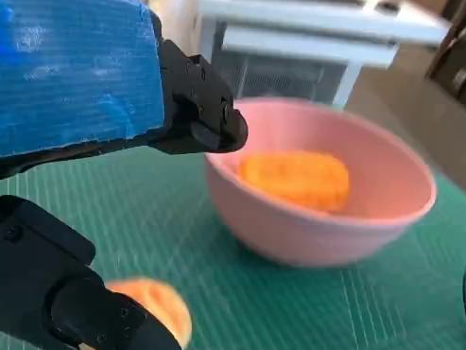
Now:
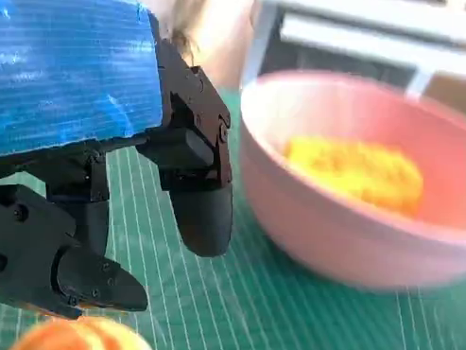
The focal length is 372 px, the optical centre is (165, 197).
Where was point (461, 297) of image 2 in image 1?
[388, 263]
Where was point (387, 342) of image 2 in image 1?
[335, 307]
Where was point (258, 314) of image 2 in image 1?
[237, 300]
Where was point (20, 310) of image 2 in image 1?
hidden
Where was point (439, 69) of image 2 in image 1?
[365, 63]
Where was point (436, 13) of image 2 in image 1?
[358, 15]
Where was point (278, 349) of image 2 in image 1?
[255, 324]
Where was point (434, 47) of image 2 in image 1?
[359, 45]
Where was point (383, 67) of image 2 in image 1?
[319, 64]
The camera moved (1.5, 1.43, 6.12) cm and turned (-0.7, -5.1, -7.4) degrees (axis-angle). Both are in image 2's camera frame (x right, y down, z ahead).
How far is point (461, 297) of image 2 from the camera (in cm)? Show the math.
In image 1: (388, 263)
Lens distortion: too large to triangulate
Estimated depth ≈ 27.3 cm
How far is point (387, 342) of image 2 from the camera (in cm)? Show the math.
In image 1: (335, 307)
Lens distortion: small
Without the rotation = (335, 307) rotated by (0.7, 5.1, 7.4) degrees = (360, 331)
Shift in x = 360 - 387 = -27 px
Pixels from centre = 360 - 165 = 195 px
Depth = (focal length · move right - pixels from centre · move ahead) / shift = (372 · 1.5 - 195 · 6.12) / (-27) = (558 - 1193.4) / (-27) = -635.4 / (-27) = 23.5 cm
